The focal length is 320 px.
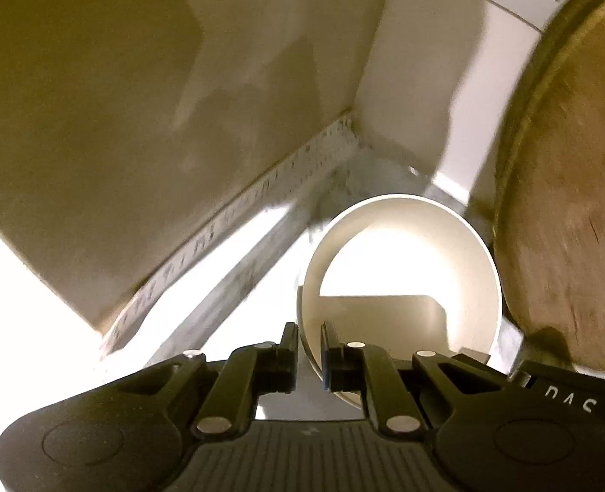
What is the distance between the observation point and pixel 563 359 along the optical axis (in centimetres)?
21.2

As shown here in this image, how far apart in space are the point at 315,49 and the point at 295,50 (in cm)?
1.9

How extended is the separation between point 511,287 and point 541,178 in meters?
0.094

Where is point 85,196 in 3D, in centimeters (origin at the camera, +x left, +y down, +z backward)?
(6.7, -1.6, -8.3)

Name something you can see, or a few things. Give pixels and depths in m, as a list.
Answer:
- patterned strip (228,217): 0.169 m
- white panel (433,73): 0.180 m
- beige wall (119,117): 0.078 m
- white bowl (403,267): 0.175 m

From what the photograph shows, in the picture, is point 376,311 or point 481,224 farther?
point 481,224

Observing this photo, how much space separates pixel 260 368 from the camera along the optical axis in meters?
0.095

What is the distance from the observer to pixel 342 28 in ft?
0.495

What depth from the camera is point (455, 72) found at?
170mm

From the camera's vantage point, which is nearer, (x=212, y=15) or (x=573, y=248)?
(x=212, y=15)

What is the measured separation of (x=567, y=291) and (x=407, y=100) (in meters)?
0.173

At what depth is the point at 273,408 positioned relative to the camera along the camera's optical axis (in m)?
0.175

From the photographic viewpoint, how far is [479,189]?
21.4cm

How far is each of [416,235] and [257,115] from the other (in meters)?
0.103

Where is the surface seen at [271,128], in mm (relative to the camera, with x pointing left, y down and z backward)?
(16, -61, -162)

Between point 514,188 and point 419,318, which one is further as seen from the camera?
point 419,318

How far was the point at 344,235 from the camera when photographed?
0.558ft

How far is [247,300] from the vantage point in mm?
211
